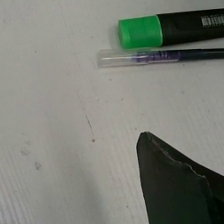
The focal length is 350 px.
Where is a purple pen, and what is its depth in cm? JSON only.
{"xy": [187, 54], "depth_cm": 28.4}
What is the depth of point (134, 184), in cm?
26.8
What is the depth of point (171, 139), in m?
0.275
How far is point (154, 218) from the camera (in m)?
0.123
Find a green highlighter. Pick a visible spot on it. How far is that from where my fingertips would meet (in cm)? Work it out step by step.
Where the fingertips would meet: at (52, 140), depth ≈ 14.9 cm
Green highlighter: at (182, 28), depth ≈ 28.2 cm
Ahead = object depth - fingertip depth = 28.2 - 14.9 = 13.3 cm
Right of the fingertips ≈ 10.0 cm
Down from the fingertips ≈ -7.6 cm
Total distance = √(ahead² + right² + down²) = √(13.3² + 10.0² + (-7.6)²) = 18.3 cm
